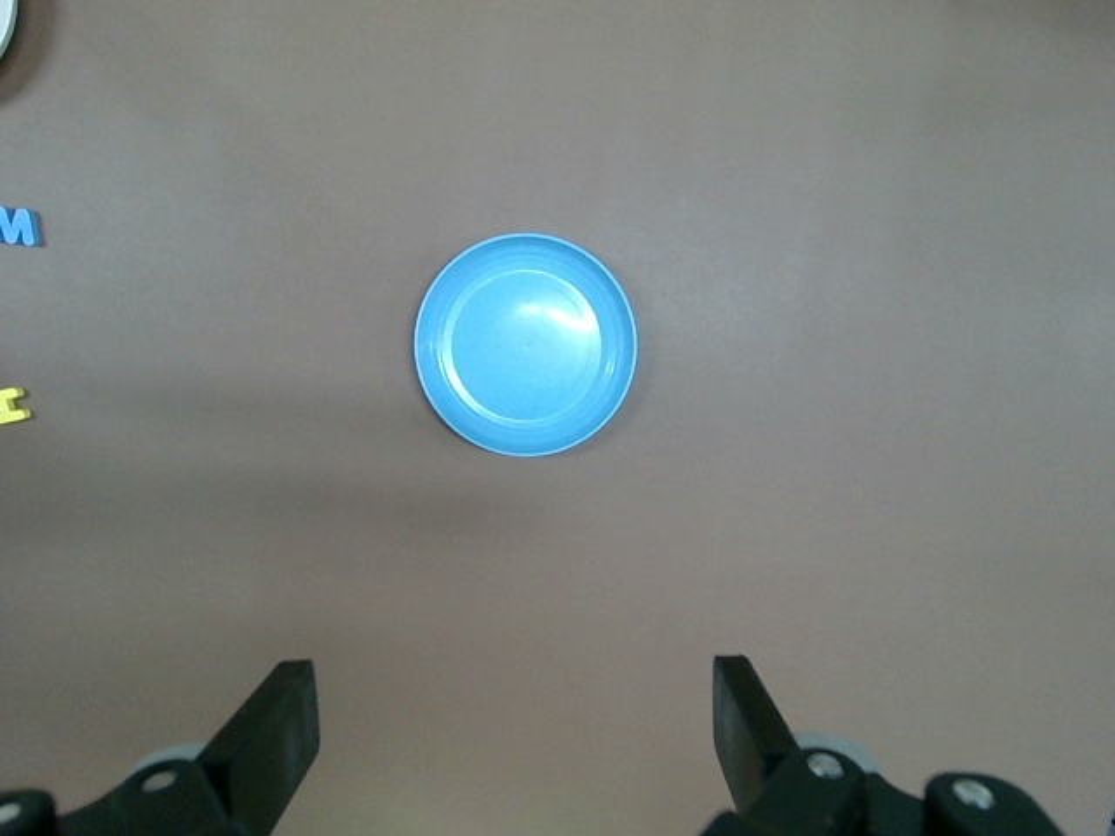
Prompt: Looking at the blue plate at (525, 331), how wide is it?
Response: 7.7in or so.

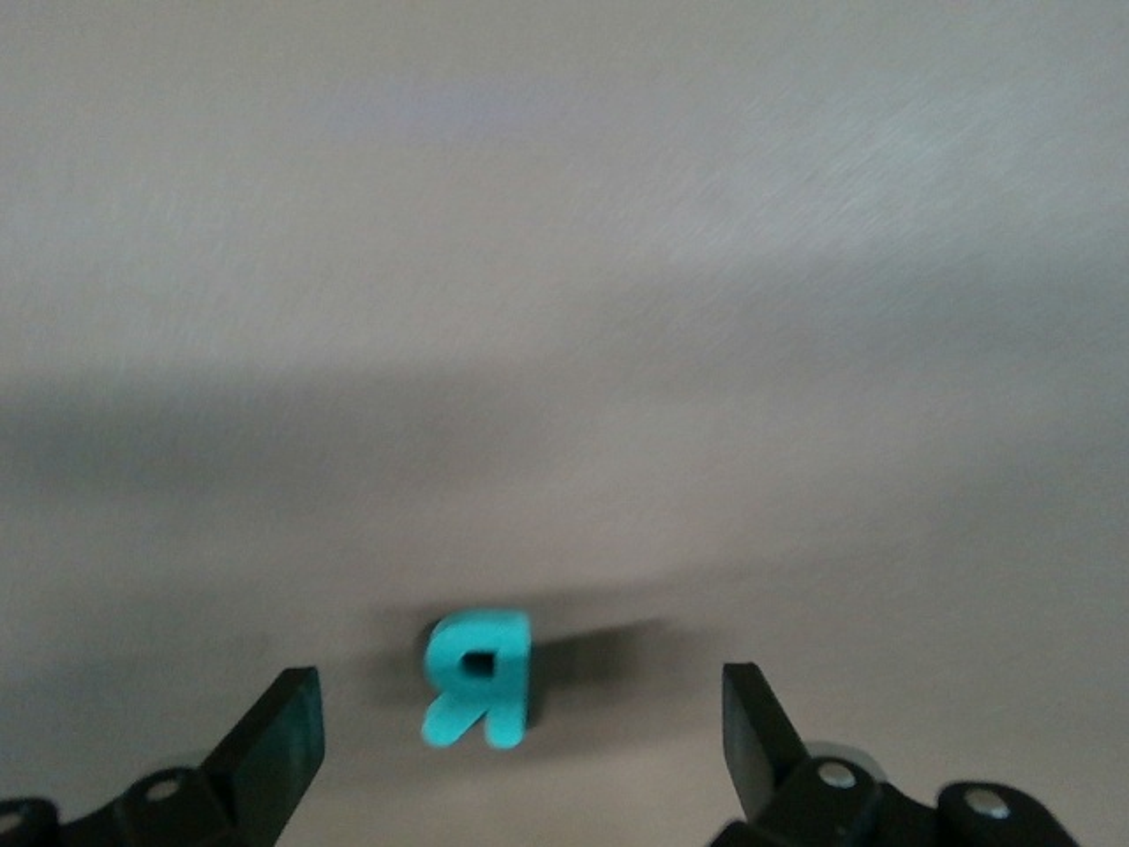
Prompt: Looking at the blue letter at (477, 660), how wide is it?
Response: 1.0in or so.

